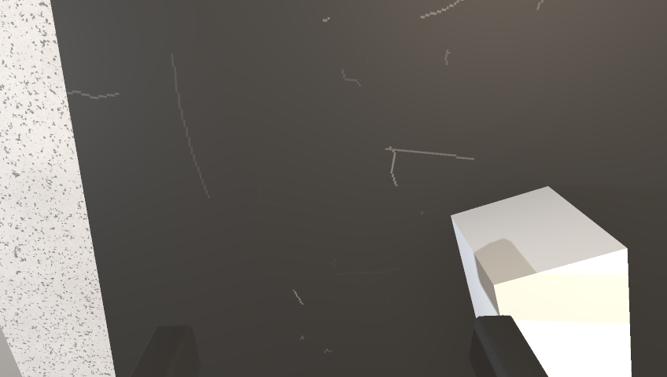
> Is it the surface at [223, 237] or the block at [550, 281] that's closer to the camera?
The block at [550, 281].
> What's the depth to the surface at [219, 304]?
16.6 cm.
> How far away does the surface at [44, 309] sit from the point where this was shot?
16.6 cm.
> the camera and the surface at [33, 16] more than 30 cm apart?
No.
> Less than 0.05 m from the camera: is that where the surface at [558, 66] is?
No.
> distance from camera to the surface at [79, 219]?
14.9 cm.
